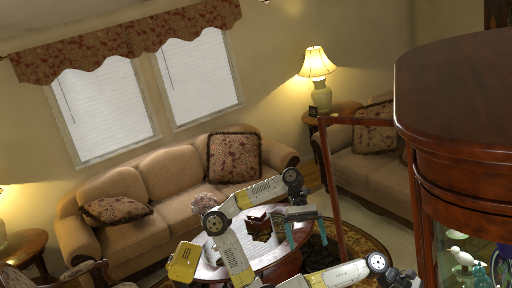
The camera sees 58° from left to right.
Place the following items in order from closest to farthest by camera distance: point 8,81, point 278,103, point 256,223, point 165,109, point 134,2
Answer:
point 256,223, point 8,81, point 134,2, point 165,109, point 278,103

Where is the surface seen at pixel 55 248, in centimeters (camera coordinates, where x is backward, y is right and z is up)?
(-429.3, -184.6, -96.2)

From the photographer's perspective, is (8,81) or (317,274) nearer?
(317,274)

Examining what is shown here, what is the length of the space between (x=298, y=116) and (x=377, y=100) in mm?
1133

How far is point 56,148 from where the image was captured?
4087 mm

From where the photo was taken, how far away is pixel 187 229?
13.059ft

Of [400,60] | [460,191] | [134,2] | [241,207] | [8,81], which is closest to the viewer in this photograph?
[460,191]

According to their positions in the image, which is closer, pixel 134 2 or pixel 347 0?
pixel 134 2

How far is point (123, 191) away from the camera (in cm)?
408.3

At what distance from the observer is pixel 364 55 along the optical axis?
5.566 metres

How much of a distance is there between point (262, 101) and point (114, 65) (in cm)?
160.0

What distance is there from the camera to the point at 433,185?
2.975 ft

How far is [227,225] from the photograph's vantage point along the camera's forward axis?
5.951ft

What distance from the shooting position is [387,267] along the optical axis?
1411 millimetres

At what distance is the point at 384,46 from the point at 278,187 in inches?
173.37

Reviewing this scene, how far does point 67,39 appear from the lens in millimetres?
3854

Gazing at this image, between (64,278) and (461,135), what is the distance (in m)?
2.983

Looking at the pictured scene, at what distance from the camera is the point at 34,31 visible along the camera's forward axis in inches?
149.06

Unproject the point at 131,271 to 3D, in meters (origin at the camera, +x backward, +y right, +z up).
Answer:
(-3.856, -1.030, -1.054)

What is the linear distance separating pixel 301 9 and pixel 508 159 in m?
4.490

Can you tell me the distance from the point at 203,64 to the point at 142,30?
70.4 cm

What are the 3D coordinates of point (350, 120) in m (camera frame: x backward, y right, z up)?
(-1.402, 0.284, 0.071)

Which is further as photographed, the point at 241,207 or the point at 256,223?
the point at 256,223
